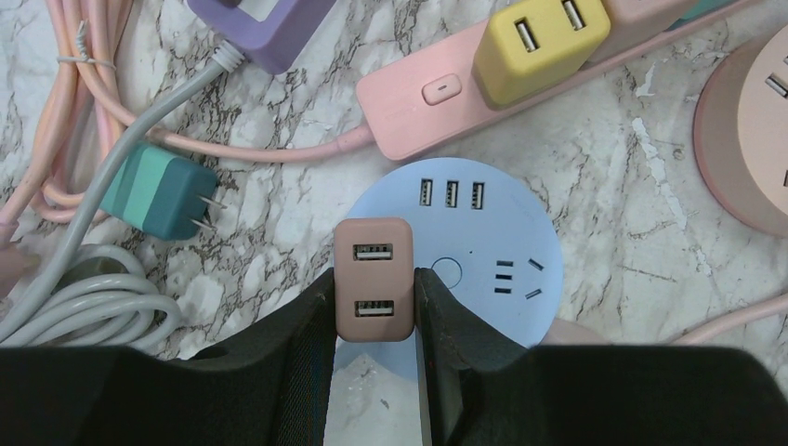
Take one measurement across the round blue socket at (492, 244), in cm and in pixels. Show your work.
Physical span ≈ 9.5 cm
Opposite edges: (395, 170), (560, 295)
Span in pixels = sqrt((560 - 395)^2 + (295 - 170)^2) = 207 px
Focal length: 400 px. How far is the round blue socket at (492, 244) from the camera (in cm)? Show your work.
Depth = focal length * physical span / span in pixels = 400 * 9.5 / 207 = 18.4 cm
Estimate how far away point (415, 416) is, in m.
0.218
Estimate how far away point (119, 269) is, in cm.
20.4
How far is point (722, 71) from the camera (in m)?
0.195
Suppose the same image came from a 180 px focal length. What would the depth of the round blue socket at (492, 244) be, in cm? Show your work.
Depth = focal length * physical span / span in pixels = 180 * 9.5 / 207 = 8.3 cm
